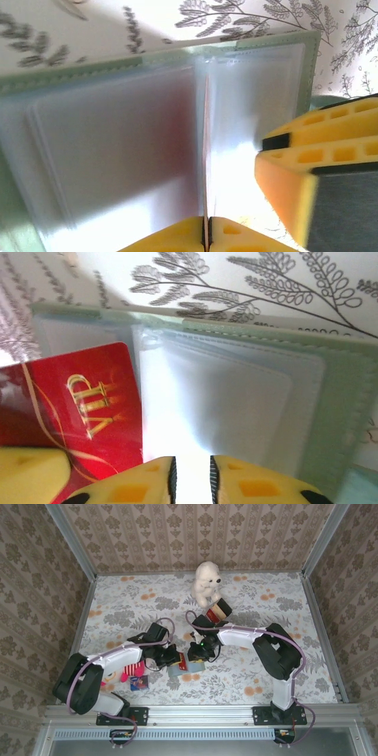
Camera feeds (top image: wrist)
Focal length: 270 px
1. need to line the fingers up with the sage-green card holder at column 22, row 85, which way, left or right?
left
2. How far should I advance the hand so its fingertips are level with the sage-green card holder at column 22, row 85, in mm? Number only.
6
